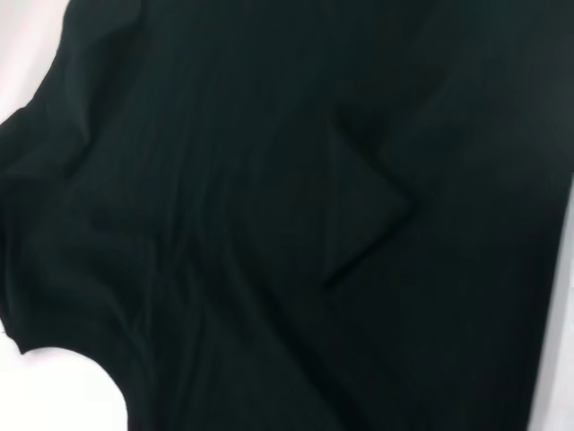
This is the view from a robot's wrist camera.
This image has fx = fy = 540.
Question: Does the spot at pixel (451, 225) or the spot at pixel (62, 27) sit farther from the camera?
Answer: That would be the spot at pixel (62, 27).

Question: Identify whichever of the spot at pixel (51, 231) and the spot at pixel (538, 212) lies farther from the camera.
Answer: My answer is the spot at pixel (51, 231).

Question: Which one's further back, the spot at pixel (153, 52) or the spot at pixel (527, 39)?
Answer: That would be the spot at pixel (153, 52).

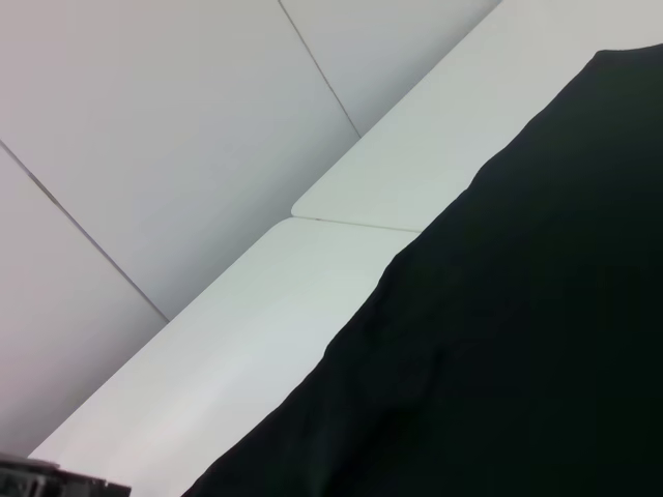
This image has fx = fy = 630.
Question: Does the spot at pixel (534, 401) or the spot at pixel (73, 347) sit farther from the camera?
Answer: That would be the spot at pixel (73, 347).

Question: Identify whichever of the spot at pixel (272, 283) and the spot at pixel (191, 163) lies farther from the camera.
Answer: My answer is the spot at pixel (191, 163).

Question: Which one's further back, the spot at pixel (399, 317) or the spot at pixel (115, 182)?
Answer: That would be the spot at pixel (115, 182).

